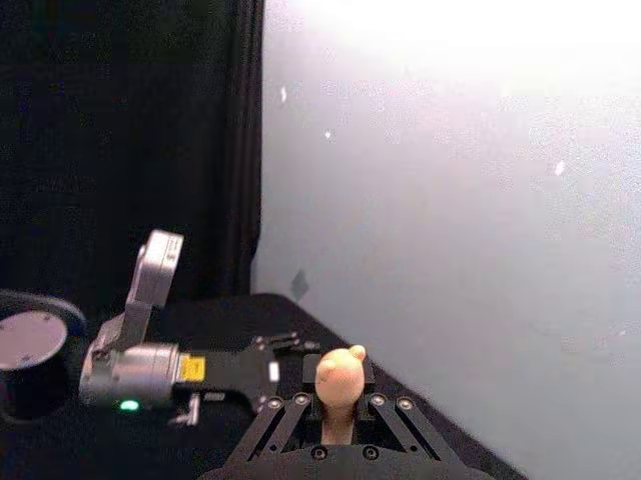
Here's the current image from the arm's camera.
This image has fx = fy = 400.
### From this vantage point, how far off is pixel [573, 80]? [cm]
40.8

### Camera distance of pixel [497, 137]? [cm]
48.0

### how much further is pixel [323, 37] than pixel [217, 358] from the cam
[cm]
37.2

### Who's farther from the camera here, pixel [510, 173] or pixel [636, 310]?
pixel [510, 173]

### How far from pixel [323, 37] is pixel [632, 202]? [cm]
60.0

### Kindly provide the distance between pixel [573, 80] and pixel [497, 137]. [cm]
9.6

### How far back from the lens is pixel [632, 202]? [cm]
37.3

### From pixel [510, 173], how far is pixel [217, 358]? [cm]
39.2

